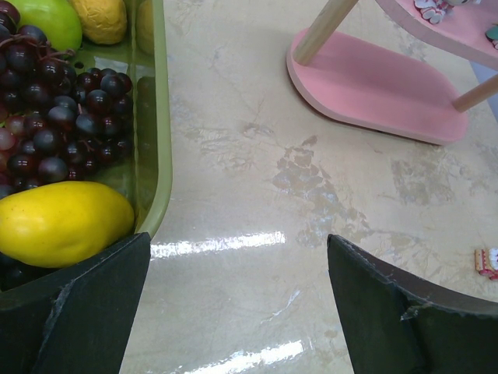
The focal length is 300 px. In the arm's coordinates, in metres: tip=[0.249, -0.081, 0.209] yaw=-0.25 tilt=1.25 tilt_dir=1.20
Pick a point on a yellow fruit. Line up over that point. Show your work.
Yellow fruit: at (103, 17)
Where the gripper would land: (177, 278)
Error right in the image ≈ -0.112 m
Error up in the image ≈ 0.253 m
Image right, in the arm's axes = (cos(yaw), sin(yaw)) = (cos(-0.25), sin(-0.25)) = (0.969, -0.247)
Image up, in the arm's axes = (-sin(yaw), cos(yaw)) = (0.247, 0.969)
Move = error right × image right + error up × image up = -0.112 × (0.969, -0.247) + 0.253 × (0.247, 0.969) = (-0.046, 0.273) m
Target = tip + move = (0.249, -0.081) + (-0.046, 0.273) = (0.203, 0.192) m
Length of the move = √((-0.046)² + 0.273²) = 0.277 m
Lined up already (within 0.02 m)? 0.277 ≥ 0.02, so no
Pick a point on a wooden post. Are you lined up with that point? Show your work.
Wooden post: at (332, 15)
Where the gripper would land: (177, 278)
Error right in the image ≈ 0.148 m
Error up in the image ≈ 0.318 m
Image right, in the arm's axes = (cos(yaw), sin(yaw)) = (cos(-0.25), sin(-0.25)) = (0.969, -0.247)
Image up, in the arm's axes = (-sin(yaw), cos(yaw)) = (0.247, 0.969)
Move = error right × image right + error up × image up = 0.148 × (0.969, -0.247) + 0.318 × (0.247, 0.969) = (0.222, 0.272) m
Target = tip + move = (0.249, -0.081) + (0.222, 0.272) = (0.471, 0.191) m
Length of the move = √(0.222² + 0.272²) = 0.351 m
Lined up (within 0.02 m)? 0.351 ≥ 0.02, so no
